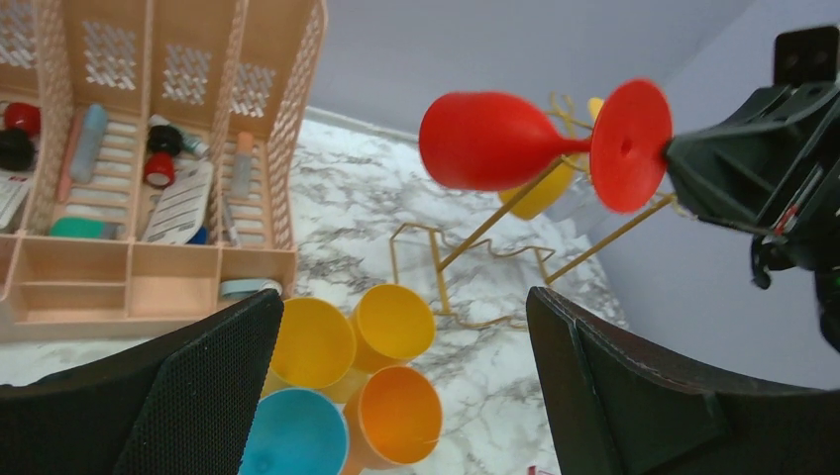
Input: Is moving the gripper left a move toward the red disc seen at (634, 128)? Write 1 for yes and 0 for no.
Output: 0
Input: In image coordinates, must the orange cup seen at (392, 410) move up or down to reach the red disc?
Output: up
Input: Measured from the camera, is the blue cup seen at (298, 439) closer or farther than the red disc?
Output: farther
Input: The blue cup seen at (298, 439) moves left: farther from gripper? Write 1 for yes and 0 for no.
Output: 1
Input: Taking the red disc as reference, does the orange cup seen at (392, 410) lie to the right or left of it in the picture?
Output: left
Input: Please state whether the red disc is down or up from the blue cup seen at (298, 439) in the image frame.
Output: up
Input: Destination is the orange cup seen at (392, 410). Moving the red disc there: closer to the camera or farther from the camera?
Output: farther
